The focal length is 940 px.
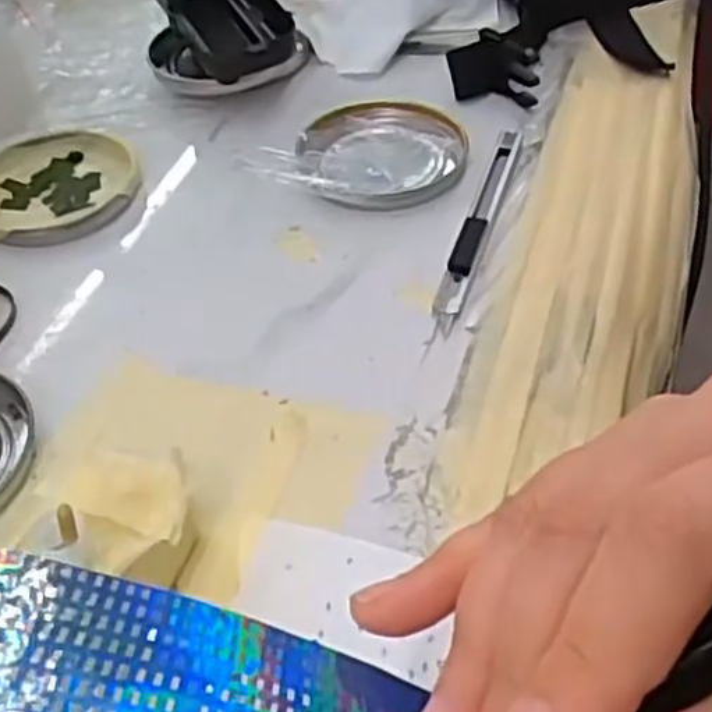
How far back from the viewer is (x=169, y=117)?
0.49 meters

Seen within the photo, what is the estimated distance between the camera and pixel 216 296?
38.3 centimetres

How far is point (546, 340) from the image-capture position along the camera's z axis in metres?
0.35

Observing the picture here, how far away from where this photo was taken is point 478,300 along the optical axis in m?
0.37

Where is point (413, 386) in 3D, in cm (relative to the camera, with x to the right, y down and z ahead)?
(2.1, 1.1, 34.3)

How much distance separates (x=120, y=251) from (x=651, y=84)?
0.28m

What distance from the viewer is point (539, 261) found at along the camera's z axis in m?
0.38

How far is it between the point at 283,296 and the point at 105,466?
0.12 meters

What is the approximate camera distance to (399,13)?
523 mm

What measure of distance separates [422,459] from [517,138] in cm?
19.1

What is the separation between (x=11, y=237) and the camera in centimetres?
41.5

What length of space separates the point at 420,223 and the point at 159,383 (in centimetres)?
13.9

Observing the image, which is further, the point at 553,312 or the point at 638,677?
the point at 553,312

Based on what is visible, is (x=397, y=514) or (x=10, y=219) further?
(x=10, y=219)

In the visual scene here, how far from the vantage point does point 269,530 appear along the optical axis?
30.2 cm

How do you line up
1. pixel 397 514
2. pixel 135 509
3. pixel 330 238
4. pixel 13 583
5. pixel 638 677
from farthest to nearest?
1. pixel 330 238
2. pixel 397 514
3. pixel 135 509
4. pixel 13 583
5. pixel 638 677

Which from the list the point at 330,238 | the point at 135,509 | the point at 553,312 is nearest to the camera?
the point at 135,509

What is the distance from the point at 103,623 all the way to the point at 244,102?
37.1cm

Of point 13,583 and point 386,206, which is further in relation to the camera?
point 386,206

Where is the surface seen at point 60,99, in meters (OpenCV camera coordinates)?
(-0.160, -0.139, 0.500)

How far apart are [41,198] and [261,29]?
152 millimetres

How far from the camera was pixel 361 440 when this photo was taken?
327 millimetres

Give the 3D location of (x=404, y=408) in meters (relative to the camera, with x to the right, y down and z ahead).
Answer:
(0.017, 0.019, 0.336)
